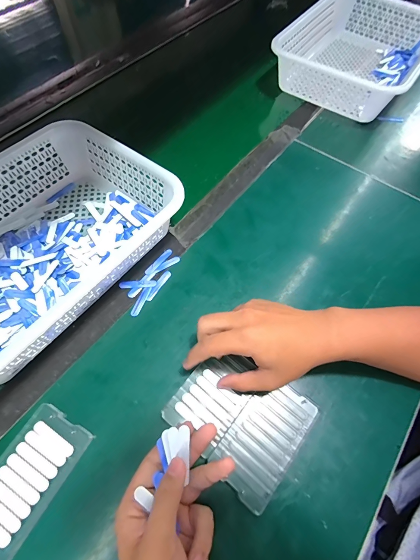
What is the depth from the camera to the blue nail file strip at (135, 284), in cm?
39.0
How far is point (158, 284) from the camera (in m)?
0.389
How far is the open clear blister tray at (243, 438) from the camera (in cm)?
31.1
